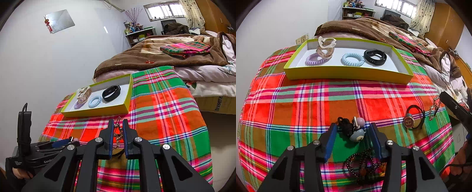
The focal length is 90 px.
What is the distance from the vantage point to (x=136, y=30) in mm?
1746

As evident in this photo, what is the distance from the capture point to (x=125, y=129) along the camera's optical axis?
3.78 inches

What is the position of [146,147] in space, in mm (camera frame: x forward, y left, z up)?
(66, -24, -40)

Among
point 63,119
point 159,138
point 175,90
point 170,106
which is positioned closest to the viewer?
point 159,138

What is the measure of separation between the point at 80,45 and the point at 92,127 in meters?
1.260

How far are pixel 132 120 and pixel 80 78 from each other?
3.663ft

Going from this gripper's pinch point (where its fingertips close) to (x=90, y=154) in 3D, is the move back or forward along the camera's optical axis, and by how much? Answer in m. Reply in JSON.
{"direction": "back", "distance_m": 0.071}

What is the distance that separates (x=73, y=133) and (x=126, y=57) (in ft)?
1.732

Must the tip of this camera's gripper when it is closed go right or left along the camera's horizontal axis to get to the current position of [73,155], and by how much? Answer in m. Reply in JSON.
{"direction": "left", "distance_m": 0.036}

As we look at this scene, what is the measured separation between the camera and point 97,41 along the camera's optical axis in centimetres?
127.3

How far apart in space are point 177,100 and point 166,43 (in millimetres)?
877

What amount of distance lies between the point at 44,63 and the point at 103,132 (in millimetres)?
1097

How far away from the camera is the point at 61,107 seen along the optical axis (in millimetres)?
431

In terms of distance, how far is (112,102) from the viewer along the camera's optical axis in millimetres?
276

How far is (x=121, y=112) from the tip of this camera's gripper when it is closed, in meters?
0.092

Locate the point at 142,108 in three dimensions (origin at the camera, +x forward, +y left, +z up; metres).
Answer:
(0.212, -0.059, -0.021)

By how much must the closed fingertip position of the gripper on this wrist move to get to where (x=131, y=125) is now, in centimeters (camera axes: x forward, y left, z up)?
(5.9, -2.9, -1.9)

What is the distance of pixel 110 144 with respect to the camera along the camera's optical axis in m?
0.075

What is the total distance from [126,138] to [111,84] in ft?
0.945

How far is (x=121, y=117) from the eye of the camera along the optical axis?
21.8 centimetres

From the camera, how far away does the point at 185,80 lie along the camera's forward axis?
1.131 feet

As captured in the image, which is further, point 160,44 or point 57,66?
point 57,66

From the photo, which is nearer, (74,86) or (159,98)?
(159,98)

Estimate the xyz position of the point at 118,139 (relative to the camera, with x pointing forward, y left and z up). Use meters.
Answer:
(0.125, -0.002, -0.060)

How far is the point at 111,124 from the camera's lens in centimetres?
10.6

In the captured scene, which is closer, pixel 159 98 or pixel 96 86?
pixel 159 98

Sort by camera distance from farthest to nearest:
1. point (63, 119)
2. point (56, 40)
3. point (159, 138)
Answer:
point (56, 40) → point (63, 119) → point (159, 138)
